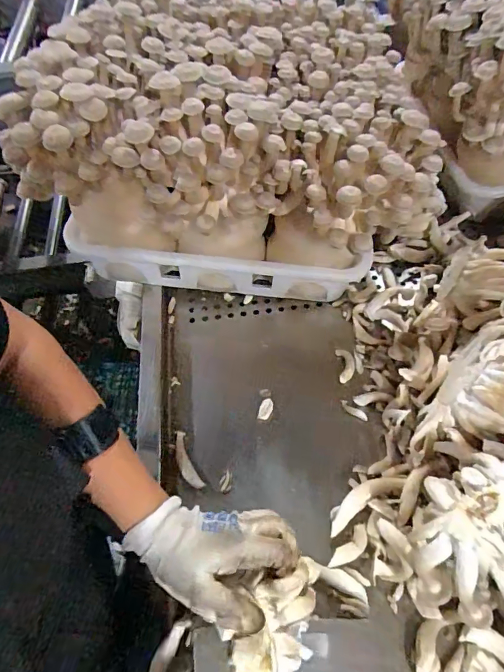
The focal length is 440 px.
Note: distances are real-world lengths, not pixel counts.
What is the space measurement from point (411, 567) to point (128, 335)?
0.935m

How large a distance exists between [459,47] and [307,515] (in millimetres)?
684

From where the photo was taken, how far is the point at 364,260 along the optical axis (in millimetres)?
597

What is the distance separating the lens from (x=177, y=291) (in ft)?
2.336

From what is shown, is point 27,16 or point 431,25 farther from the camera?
point 27,16

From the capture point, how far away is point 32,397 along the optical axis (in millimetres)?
376

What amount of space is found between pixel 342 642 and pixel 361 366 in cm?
32.6

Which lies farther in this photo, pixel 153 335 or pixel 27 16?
pixel 27 16

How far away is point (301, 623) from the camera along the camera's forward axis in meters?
0.378

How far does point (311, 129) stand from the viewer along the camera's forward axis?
0.476m

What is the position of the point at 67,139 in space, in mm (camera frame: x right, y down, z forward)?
(-192, -205, 449)

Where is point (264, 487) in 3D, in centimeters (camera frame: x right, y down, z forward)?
(1.5, 18.4, 54.2)

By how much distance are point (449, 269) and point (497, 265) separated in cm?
11.0

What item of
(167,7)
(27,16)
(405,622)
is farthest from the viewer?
(27,16)

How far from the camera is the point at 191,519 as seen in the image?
409 mm

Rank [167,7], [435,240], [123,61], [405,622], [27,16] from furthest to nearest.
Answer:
[27,16] > [435,240] > [167,7] > [123,61] > [405,622]

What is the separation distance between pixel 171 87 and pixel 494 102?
17.30 inches

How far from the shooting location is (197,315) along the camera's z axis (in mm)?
697

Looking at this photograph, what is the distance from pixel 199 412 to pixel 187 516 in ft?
0.675

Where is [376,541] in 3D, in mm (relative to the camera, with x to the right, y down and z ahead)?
(138, 226, 492)

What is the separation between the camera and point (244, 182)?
0.490 m

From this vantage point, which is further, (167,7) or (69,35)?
(167,7)

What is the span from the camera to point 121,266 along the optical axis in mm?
661
